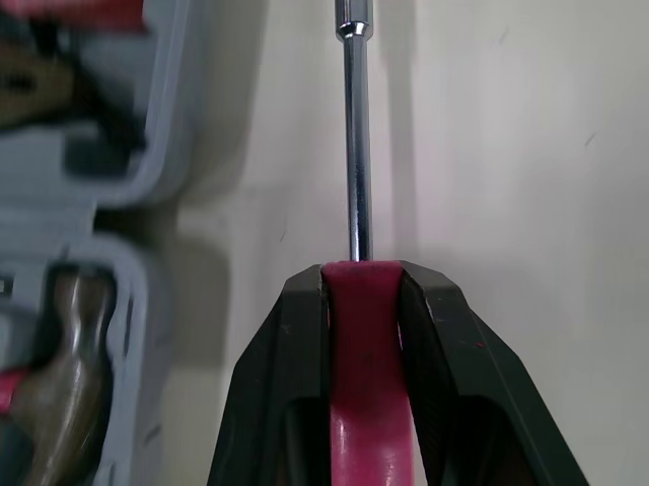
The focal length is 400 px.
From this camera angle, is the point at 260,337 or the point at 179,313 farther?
the point at 179,313

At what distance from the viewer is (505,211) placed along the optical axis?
0.11m

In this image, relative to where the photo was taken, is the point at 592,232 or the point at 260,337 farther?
the point at 592,232

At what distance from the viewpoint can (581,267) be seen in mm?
104

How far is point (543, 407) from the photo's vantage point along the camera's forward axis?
0.06 m

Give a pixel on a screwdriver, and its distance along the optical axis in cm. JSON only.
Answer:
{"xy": [361, 304], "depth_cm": 8.8}

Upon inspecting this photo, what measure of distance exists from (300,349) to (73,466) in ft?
0.28

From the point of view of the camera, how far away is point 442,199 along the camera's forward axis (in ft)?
0.35

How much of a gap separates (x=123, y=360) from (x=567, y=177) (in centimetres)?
12.8

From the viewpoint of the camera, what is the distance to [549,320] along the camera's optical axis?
10.3cm

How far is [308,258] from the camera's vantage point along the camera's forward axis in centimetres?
10.9

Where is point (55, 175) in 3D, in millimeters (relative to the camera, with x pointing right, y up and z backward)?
(-75, 19, -109)

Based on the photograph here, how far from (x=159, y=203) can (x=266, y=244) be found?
0.108ft

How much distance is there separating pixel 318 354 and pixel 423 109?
0.252 ft

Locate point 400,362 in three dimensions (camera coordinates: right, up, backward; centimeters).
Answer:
(1.6, -2.6, -8.7)

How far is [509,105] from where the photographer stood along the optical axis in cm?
10.8

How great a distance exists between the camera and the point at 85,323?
4.16 inches
